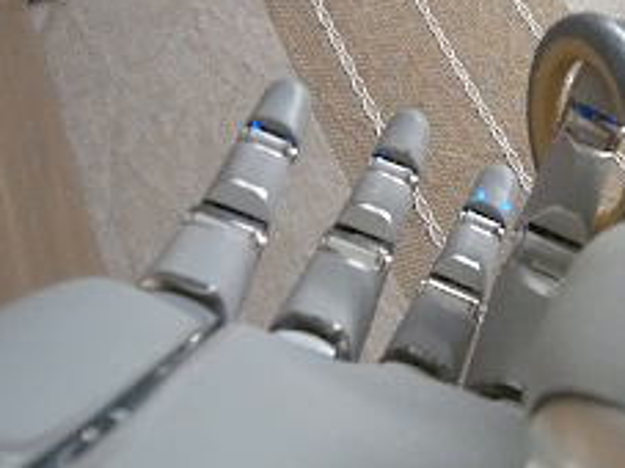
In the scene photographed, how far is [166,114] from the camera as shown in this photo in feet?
2.212

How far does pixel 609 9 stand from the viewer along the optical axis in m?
0.661

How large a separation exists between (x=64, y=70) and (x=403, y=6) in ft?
1.140

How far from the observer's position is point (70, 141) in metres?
0.675

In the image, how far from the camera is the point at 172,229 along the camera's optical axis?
0.621 m

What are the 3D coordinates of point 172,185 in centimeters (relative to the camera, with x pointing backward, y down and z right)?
(-64.0, -4.3, -12.0)

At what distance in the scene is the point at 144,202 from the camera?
636 mm

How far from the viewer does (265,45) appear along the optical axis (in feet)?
2.270

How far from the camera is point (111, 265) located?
2.015ft

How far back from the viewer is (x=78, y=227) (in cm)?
58.8

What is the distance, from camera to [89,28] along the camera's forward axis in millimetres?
730

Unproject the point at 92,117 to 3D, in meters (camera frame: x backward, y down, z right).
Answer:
(-0.685, -0.106, -0.199)

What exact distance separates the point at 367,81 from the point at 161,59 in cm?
21.0

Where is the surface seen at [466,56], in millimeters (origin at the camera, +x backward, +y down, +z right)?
(-655, -182, 170)
